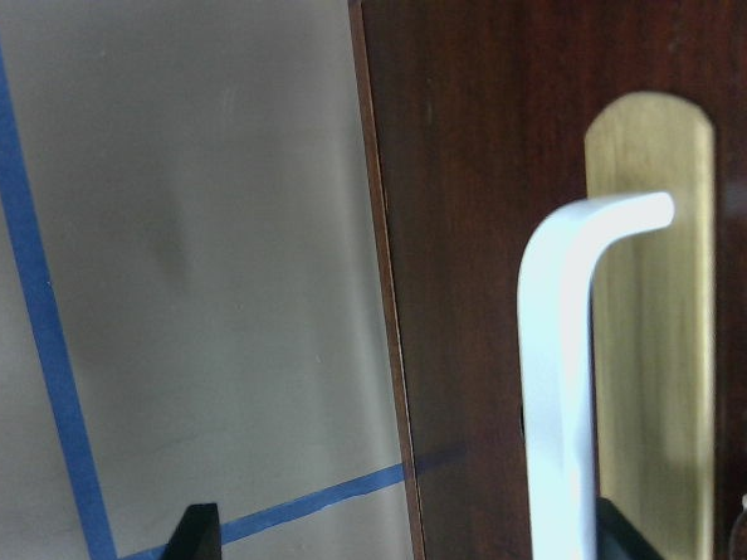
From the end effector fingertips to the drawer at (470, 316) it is 81 mm.
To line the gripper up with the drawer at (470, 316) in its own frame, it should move 32 mm to the right and 47 mm up.
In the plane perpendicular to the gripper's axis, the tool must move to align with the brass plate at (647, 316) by 54 mm to the right and 58 mm up.
